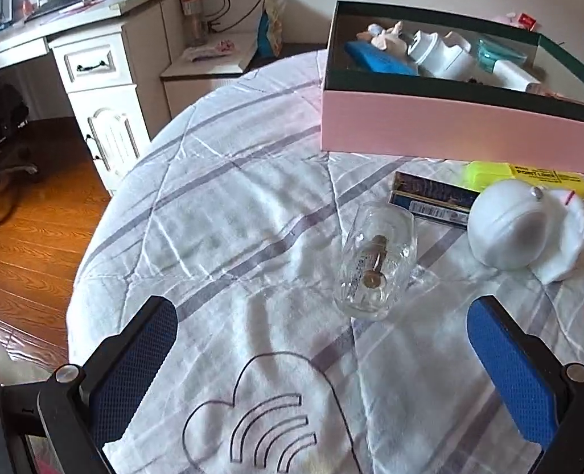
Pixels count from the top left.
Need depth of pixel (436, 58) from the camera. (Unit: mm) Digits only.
241
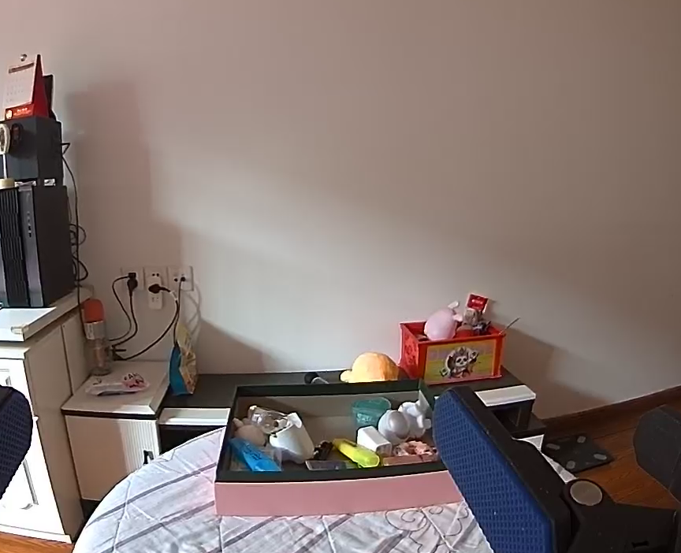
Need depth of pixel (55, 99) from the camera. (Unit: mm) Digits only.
1399
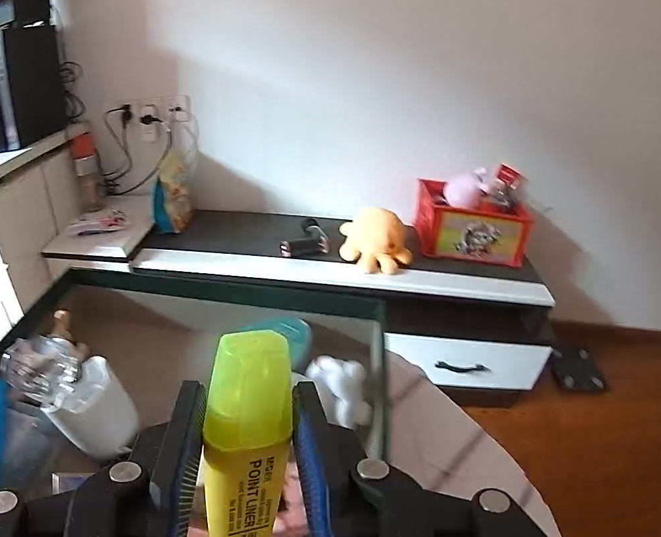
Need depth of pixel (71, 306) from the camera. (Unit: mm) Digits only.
307
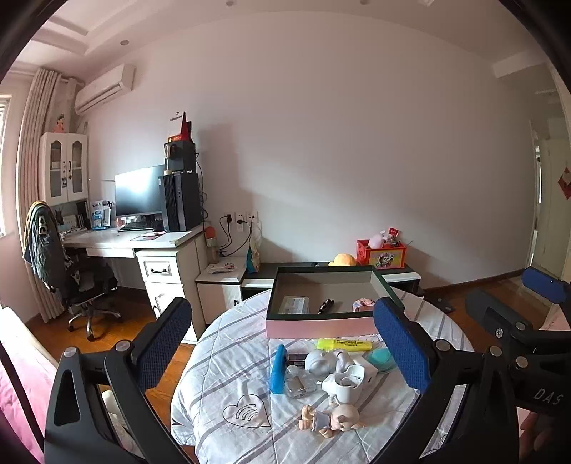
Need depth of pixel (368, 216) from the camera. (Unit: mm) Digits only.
1507
